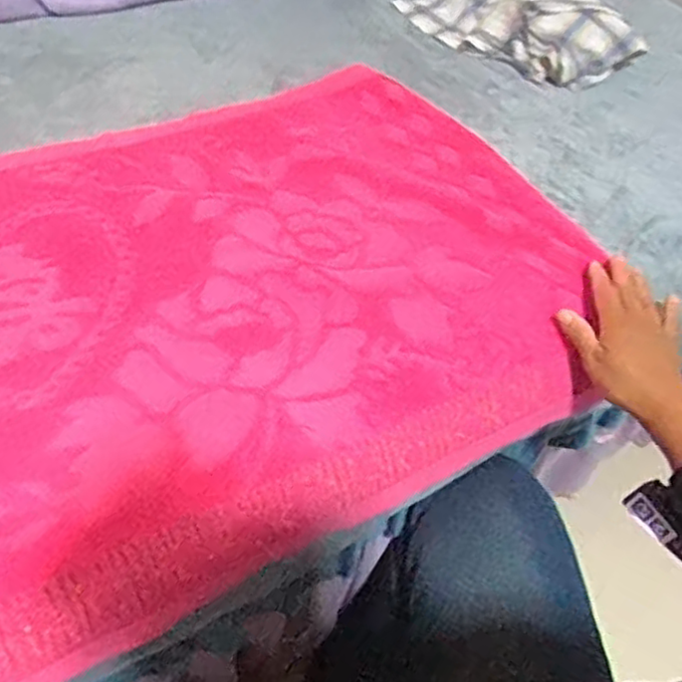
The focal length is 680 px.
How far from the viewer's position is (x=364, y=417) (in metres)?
0.52

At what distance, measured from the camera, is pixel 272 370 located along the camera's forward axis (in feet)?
1.73

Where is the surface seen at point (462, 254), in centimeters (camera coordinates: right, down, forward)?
(11.1, -8.0, 62.4)

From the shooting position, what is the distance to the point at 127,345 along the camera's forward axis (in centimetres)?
52.0

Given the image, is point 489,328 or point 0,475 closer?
point 0,475

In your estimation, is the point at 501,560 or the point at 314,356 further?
the point at 501,560

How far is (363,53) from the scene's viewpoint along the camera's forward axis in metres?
0.85

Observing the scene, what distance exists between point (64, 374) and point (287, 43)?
20.85 inches

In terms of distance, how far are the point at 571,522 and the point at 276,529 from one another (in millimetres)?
590

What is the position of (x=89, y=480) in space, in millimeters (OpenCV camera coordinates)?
(-171, 94, 453)

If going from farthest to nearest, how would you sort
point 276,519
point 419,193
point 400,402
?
point 419,193, point 400,402, point 276,519

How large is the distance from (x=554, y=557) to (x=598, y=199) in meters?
0.35

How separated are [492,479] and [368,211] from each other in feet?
0.91

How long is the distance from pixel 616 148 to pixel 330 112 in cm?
31.9

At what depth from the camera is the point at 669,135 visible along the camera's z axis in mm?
776

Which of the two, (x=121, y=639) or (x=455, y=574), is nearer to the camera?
(x=121, y=639)

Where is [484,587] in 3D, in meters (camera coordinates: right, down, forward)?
(0.120, 0.207, 0.585)

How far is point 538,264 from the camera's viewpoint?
0.63 meters

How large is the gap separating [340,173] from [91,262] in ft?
0.85

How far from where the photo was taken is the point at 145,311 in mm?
548

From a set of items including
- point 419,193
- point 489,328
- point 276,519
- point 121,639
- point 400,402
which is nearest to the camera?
point 121,639

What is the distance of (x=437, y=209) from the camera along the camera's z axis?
654 millimetres

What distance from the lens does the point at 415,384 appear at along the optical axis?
21.51 inches
